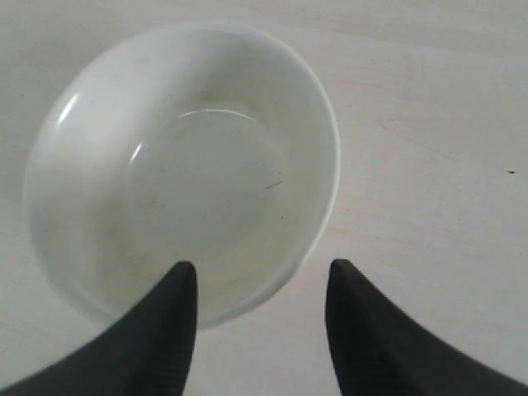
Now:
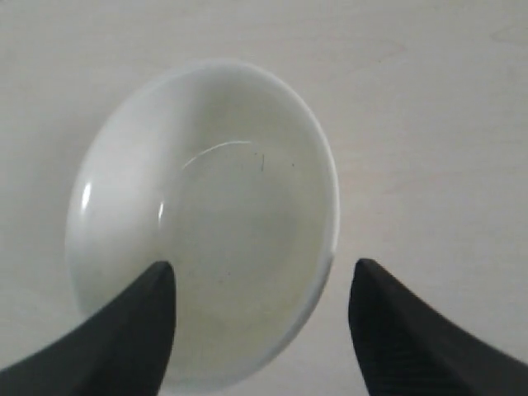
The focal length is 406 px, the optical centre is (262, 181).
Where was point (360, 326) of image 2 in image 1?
on the gripper
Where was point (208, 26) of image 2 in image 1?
[150, 21]
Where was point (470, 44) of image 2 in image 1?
[363, 125]
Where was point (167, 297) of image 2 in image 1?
on the gripper
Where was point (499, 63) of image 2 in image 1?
[378, 150]
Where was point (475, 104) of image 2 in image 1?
[351, 177]
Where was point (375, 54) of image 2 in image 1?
[288, 106]
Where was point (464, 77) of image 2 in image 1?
[350, 152]
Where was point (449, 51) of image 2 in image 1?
[345, 125]
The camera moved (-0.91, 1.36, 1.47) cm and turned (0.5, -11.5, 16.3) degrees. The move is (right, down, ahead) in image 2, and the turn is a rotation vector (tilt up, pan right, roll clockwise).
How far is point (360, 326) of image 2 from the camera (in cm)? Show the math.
In image 1: it moves with the camera, so can't triangulate
Depth ≈ 10.9 cm
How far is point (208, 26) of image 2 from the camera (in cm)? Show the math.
In image 1: (150, 21)
Lens distortion: small
With the camera's turn undone = (150, 21) rotated by (-0.5, 11.5, -16.3) degrees = (196, 57)
Parallax in y = 57 − 26 = 31 px
Pixels from centre = 57 − 181 = -124 px
Depth = (focal length × move down − pixels from centre × move ahead) / parallax = (406 × 1.36 − (-124) × 1.47) / 31 = (552.16 − (-182.28)) / 31 = 734.44 / 31 = 23.7 cm
